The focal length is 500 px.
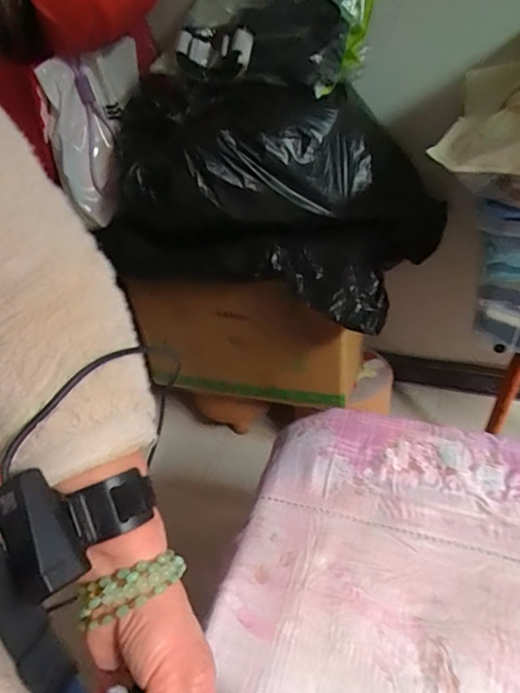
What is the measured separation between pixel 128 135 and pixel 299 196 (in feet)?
1.27

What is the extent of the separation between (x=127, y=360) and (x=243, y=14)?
1011 mm

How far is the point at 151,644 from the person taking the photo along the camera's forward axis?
0.29m

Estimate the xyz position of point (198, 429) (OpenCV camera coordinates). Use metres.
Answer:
(-0.203, 0.277, 1.668)

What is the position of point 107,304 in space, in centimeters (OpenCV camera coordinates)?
(-11.1, -3.1, 36.5)

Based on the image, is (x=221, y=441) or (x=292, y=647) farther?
(x=221, y=441)

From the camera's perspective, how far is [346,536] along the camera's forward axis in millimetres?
752

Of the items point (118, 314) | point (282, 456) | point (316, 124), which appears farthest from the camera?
point (316, 124)

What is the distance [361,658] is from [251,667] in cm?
13.6

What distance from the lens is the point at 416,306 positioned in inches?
57.29

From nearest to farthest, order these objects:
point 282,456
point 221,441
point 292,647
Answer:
point 292,647, point 282,456, point 221,441

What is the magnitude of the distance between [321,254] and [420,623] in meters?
0.67

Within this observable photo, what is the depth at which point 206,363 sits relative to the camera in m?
1.31

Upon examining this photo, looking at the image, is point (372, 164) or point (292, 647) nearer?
point (292, 647)

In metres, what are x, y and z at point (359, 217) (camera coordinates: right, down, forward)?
(0.215, -0.280, 1.087)

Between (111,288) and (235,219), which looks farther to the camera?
(235,219)

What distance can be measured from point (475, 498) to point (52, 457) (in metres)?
0.70

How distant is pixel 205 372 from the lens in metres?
1.31

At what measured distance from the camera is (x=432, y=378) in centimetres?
166.5

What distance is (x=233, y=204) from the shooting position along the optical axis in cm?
99.7

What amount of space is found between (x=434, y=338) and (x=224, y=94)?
0.88 meters

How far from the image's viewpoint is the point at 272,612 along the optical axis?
66.4 centimetres

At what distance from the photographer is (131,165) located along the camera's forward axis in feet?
3.39
